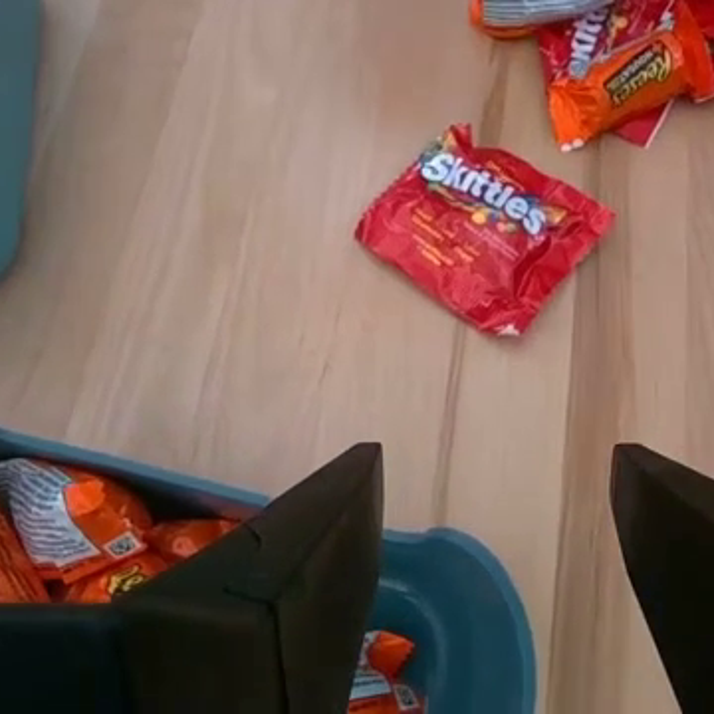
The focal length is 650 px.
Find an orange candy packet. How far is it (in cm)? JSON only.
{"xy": [80, 518], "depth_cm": 18.0}
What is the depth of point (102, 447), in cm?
24.2
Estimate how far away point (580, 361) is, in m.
0.258
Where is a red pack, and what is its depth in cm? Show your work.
Pixel: (486, 229)
Endpoints: (407, 170), (560, 281)
Span in the image = √((560 - 407)² + (281 - 170)²) = 189 px
True span ≈ 8.1 cm
Depth = focal length · true span / span in the image = 650 · 8.1 / 189 = 27.9 cm
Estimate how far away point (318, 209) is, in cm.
27.6
